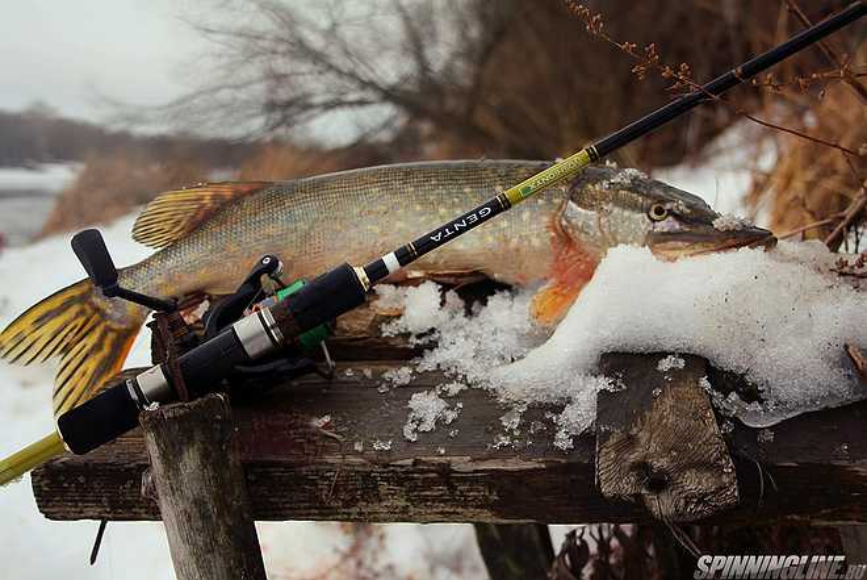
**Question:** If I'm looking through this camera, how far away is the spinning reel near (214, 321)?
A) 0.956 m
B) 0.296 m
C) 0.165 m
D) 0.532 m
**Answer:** D) 0.532 m

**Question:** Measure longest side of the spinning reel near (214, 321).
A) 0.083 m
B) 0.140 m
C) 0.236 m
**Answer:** B) 0.140 m

